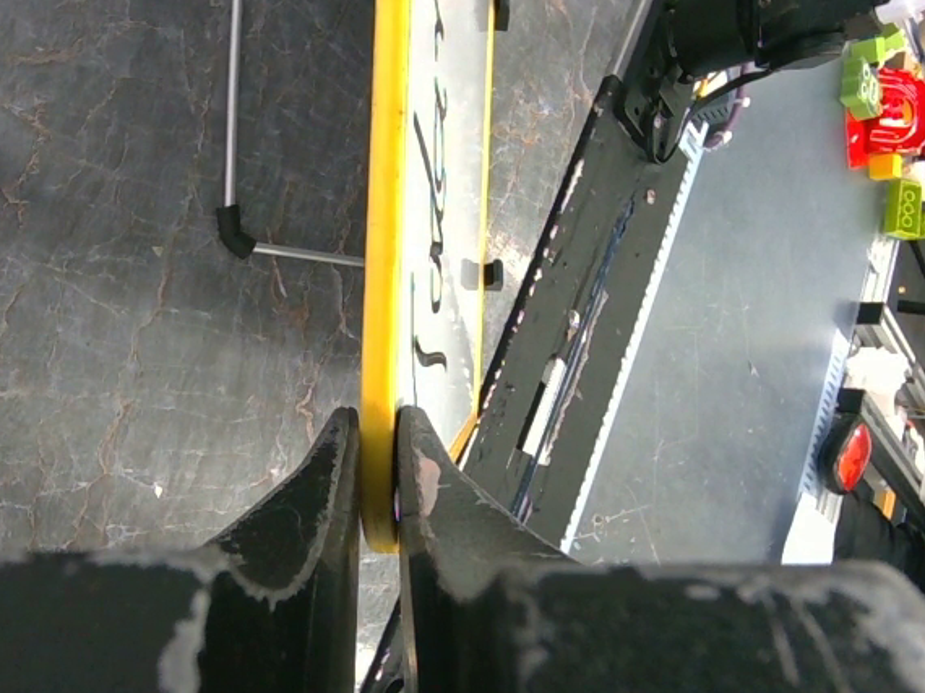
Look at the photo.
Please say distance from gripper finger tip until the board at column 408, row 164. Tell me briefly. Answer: The fingertips are 0.054 m from the board.
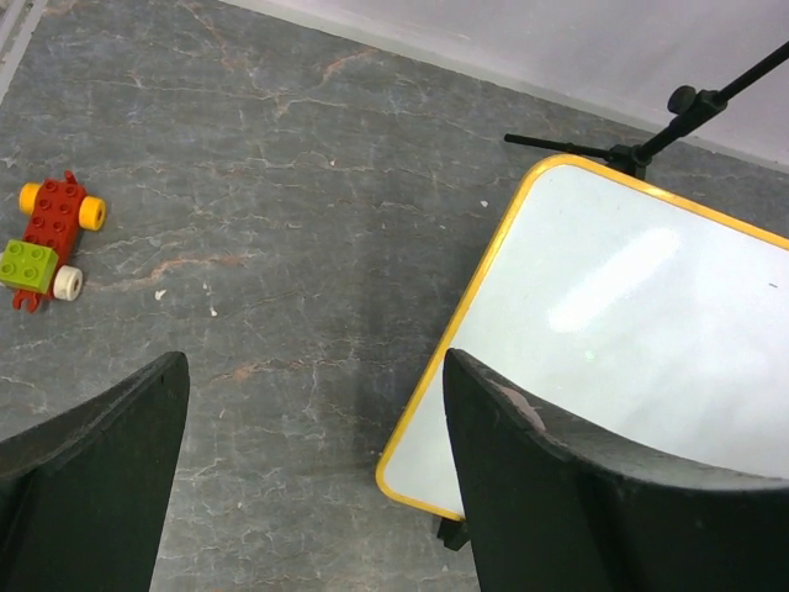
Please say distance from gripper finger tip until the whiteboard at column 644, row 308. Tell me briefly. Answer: The fingertips are 0.285 m from the whiteboard.
